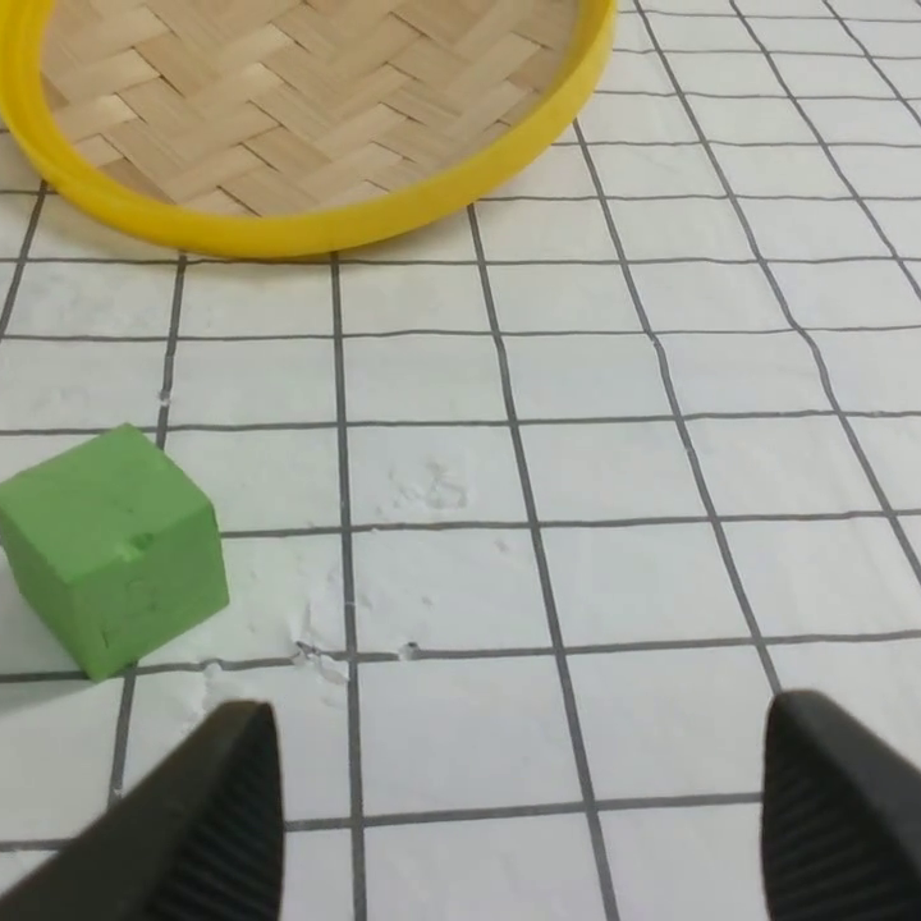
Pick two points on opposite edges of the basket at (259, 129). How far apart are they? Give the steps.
Actual span ≈ 18.0 cm
Opposite edges: (10, 129), (564, 129)
Apparent span = 564 - 10 = 554 px
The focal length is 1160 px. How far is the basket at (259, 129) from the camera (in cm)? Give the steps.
Depth = focal length · actual span / apparent span = 1160 · 18.0 / 554 = 37.7 cm
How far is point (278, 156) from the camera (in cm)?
38.6
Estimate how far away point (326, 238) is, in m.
0.36
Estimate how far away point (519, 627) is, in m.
0.27
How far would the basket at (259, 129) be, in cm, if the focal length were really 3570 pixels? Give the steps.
Depth = focal length · actual span / apparent span = 3570 · 18.0 / 554 = 116.0 cm
